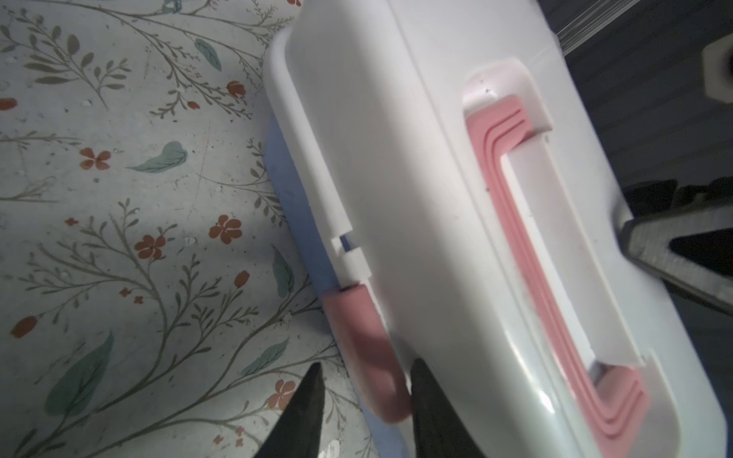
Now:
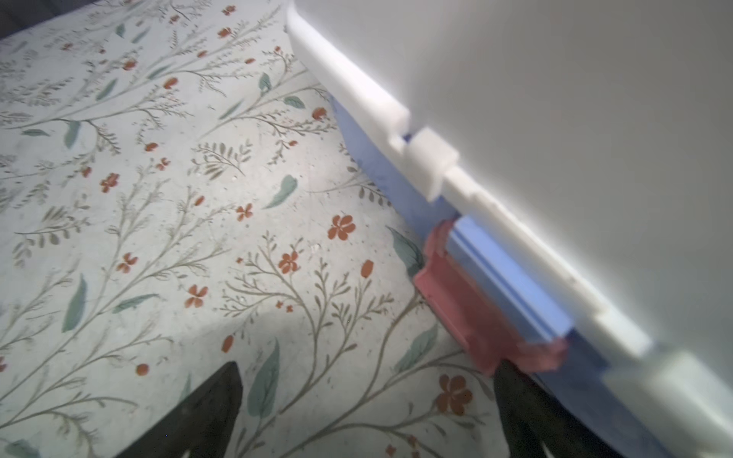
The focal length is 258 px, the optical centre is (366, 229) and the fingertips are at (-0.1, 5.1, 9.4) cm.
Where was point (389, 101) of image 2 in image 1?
[340, 207]
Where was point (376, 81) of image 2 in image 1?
[334, 184]
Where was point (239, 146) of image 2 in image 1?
[107, 61]
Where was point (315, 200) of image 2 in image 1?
[204, 187]
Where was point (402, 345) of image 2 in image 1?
[254, 353]
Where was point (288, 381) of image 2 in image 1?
[117, 377]
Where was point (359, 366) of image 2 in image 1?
[208, 368]
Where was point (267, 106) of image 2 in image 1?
[167, 32]
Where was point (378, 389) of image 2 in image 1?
[221, 389]
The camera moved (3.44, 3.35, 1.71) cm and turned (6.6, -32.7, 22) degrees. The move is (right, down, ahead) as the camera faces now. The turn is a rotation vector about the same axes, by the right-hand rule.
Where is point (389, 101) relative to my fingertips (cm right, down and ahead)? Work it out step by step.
Match in image 1: (340, 207)
Lens distortion: small
With the camera's turn undone = (340, 207) rotated by (-6.6, 32.7, -22) degrees = (492, 218)
Parallax in y = 218 - 101 = 117 px
Pixels from centre = 218 - 229 = -11 px
Depth = (focal length * move down - pixels from centre * move ahead) / parallax = (258 * 3.35 - (-11) * 1.71) / 117 = (864.3 - (-18.81)) / 117 = 883.11 / 117 = 7.5 cm
Right of the camera ~ 0.7 cm
Down from the camera ~ -3.5 cm
From the fingertips = (right, down, depth) - fingertips = (0.7, -3.5, 7.5) - (-0.1, 5.1, 9.4) = (0.8, -8.6, -1.9) cm
Between the fingers? no
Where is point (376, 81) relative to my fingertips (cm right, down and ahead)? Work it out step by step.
Match in image 1: (334, 184)
Lens distortion: small
With the camera's turn undone = (334, 184) rotated by (-6.6, 32.7, -22) degrees = (475, 198)
Parallax in y = 198 - 81 = 117 px
Pixels from centre = 198 - 229 = -31 px
Depth = (focal length * move down - pixels from centre * move ahead) / parallax = (258 * 3.35 - (-31) * 1.71) / 117 = (864.3 - (-53.01)) / 117 = 917.31 / 117 = 7.8 cm
Right of the camera ~ 0.3 cm
Down from the camera ~ -4.2 cm
From the fingertips = (right, down, depth) - fingertips = (0.3, -4.2, 7.8) - (-0.1, 5.1, 9.4) = (0.4, -9.3, -1.6) cm
Between the fingers? no
